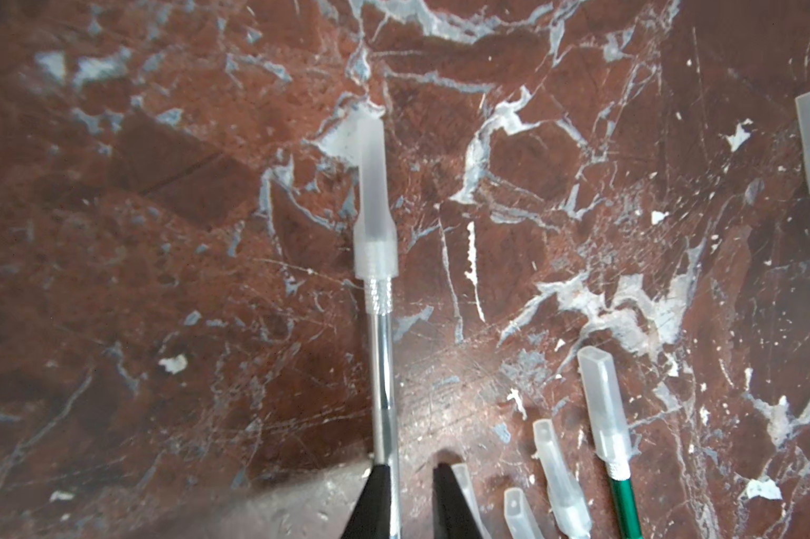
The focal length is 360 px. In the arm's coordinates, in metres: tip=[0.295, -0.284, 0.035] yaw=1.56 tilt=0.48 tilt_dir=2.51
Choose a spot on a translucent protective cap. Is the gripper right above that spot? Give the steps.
Translucent protective cap: at (566, 497)
Going straight down, the gripper lands at: (392, 442)
Gap right in the picture ≈ 0.059 m
Gap up in the picture ≈ -0.023 m
Picture right, in the arm's axes = (cos(yaw), sin(yaw)) = (cos(1.56), sin(1.56)) = (0.011, 1.000)
Picture up, in the arm's axes = (-sin(yaw), cos(yaw)) = (-1.000, 0.011)
Move = gap right × picture right + gap up × picture up = 0.059 × (0.011, 1.000) + (-0.023) × (-1.000, 0.011) = (0.024, 0.059) m
Target = tip + move = (0.295, -0.284) + (0.024, 0.059) = (0.319, -0.225) m
Distance to move = √(0.024² + 0.059²) = 0.064 m
Lined up (within 0.02 m)? 0.064 ≥ 0.02, so no
